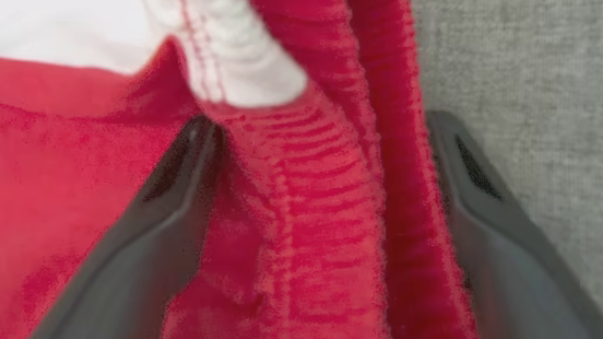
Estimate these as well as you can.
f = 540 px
Give the depth of the spot at pixel (385, 104) relative to the camera. Use millimeters. A rough figure will do. Number only. 89
In this picture, how far from the camera is the spot at pixel (10, 292)? Use millimeters. A rough figure will do. Number only. 120
If you stretched a string from the bunched waistband at (311, 177) straight to the spot at pixel (513, 292), how long would it be? Use millimeters. A rough figure will do. Number only. 31
